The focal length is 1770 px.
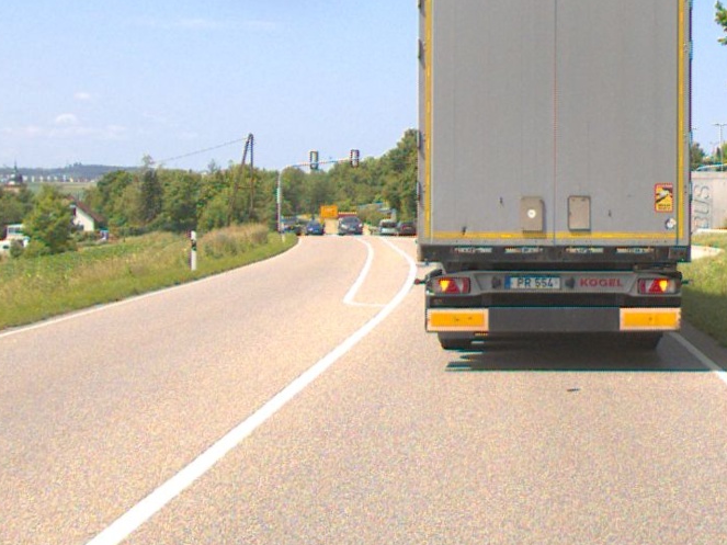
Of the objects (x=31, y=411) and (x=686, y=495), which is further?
(x=31, y=411)

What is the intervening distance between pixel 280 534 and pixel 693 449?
11.6 ft

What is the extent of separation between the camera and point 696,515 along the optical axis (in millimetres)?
8608

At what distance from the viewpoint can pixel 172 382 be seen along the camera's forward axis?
16016 mm

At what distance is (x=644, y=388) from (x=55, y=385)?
535cm

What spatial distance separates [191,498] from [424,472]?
58.1 inches

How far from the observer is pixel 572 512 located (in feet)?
28.8

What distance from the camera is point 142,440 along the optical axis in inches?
470

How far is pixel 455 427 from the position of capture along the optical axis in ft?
40.3

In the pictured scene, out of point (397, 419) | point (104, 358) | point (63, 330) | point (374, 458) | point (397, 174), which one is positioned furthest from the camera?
point (63, 330)

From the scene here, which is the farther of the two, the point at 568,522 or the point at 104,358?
the point at 104,358

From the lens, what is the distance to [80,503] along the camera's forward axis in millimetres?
9373

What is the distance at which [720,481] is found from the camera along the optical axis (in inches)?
380

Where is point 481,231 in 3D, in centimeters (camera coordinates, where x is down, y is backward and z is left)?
(-34, -1585, -106)

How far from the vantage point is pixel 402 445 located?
11.3 m

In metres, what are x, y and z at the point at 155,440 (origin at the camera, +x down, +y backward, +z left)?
(1.04, -11.91, 1.35)

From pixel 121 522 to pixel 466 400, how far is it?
215 inches

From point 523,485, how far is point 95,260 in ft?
110

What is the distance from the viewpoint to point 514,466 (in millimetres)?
10368

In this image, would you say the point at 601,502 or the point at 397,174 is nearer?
the point at 601,502

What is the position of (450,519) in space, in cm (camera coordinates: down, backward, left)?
(115, -869, -43)

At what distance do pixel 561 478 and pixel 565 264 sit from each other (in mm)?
9591

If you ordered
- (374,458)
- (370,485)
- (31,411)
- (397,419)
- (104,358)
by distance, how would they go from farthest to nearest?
(104,358)
(31,411)
(397,419)
(374,458)
(370,485)
